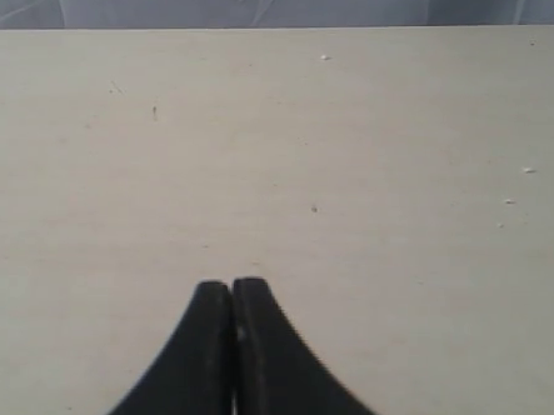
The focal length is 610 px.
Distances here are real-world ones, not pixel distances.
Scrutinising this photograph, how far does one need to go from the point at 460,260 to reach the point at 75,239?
24.2 cm

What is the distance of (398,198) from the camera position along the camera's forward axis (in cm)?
43.9

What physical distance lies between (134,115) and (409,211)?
0.798 feet

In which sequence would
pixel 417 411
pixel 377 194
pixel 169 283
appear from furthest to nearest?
pixel 377 194, pixel 169 283, pixel 417 411

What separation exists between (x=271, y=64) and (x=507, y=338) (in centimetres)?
35.4

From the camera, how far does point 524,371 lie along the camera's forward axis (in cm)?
33.0

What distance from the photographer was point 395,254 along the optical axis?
394mm

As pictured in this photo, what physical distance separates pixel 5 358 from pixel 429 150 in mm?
332

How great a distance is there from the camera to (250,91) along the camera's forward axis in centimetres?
55.6

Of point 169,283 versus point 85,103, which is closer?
point 169,283

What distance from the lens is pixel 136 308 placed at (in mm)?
351

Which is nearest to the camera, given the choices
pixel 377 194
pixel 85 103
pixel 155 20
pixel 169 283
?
pixel 169 283

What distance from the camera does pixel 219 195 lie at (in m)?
0.434

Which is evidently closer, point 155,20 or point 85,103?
point 85,103

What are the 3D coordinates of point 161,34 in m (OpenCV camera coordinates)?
(-0.125, -0.189, 0.656)

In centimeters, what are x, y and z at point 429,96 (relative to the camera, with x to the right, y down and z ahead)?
(13.5, -9.9, 55.7)

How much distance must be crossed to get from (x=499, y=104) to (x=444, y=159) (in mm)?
108

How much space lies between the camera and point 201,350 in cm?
9.0

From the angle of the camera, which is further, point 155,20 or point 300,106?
point 155,20

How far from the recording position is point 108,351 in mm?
326

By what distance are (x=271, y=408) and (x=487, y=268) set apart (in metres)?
0.335

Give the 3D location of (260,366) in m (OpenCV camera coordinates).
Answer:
(-0.002, 0.022, 0.087)

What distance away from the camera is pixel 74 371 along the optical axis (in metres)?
0.316
